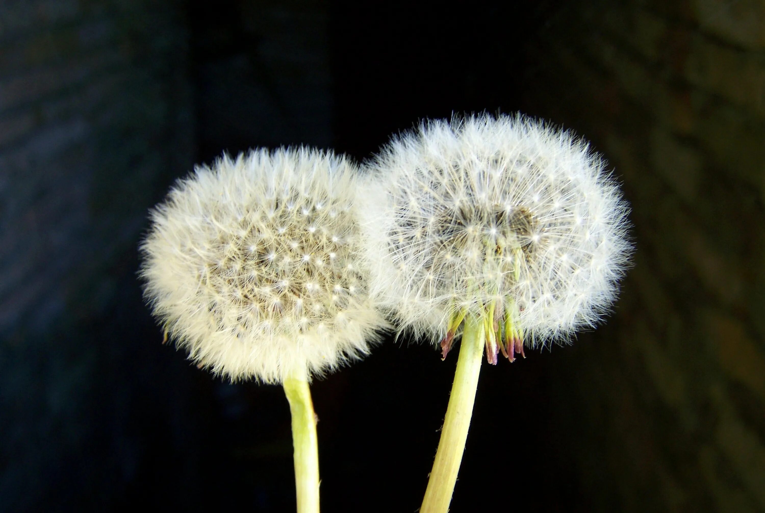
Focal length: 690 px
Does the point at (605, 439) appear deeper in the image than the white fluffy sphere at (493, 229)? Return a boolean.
True
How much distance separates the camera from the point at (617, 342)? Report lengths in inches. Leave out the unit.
5.4
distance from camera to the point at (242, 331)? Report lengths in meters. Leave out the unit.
0.123
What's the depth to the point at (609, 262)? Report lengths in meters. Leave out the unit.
0.119
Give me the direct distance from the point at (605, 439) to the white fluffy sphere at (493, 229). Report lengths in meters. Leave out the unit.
0.056
